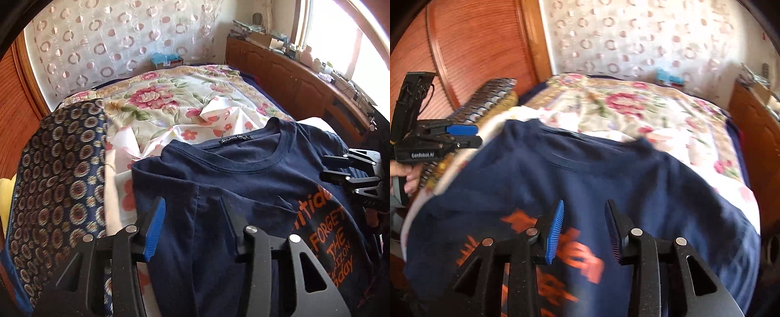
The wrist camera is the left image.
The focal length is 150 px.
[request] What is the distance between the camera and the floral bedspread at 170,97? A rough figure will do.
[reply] 76 cm
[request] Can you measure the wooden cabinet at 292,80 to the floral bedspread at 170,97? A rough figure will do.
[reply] 111 cm
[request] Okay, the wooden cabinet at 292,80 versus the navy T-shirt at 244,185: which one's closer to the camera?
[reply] the navy T-shirt
